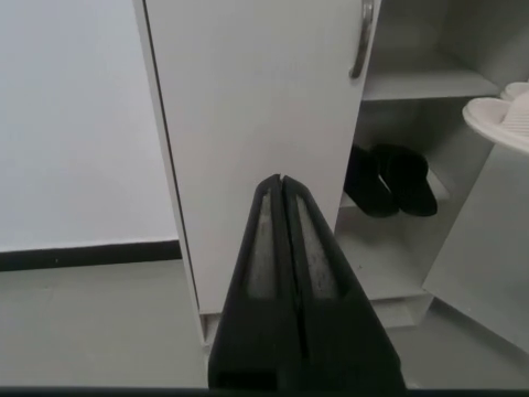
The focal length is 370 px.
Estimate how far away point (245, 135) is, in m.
0.413
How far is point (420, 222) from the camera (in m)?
0.693
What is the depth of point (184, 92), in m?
0.370
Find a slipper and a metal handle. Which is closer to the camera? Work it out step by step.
Slipper: pixel (401, 163), depth: about 62.9 cm
Metal handle: pixel (365, 49), depth: about 36.0 cm
Depths: 36.0 < 62.9
Closer: metal handle
